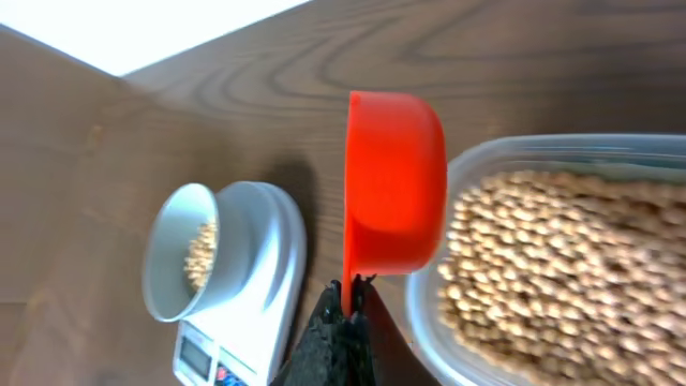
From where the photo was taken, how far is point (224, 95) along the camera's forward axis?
50.9 centimetres

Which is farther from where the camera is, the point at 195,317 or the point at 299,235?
the point at 195,317

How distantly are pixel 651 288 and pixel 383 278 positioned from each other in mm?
161

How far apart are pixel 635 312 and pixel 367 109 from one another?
132 millimetres

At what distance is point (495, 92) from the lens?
0.247m

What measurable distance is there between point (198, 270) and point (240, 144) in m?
0.177

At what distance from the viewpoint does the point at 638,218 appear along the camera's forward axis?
0.141m

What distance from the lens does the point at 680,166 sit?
0.421ft

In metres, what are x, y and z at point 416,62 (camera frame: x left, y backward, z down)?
(-0.067, -0.300, -0.111)

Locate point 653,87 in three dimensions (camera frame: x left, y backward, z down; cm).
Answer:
(-17.4, -19.1, -5.7)

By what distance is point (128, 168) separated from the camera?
0.691 m

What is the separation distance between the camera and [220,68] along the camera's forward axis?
1.786ft

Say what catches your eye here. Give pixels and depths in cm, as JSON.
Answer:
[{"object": "wobble could spill beans", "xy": [541, 267], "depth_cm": 16.1}, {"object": "scoop", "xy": [396, 176], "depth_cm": 9.0}]

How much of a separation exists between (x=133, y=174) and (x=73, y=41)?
379mm

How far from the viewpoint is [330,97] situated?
1.179 feet

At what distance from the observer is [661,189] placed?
13.6cm

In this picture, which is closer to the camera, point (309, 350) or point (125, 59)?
point (309, 350)

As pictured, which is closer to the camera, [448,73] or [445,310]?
[445,310]
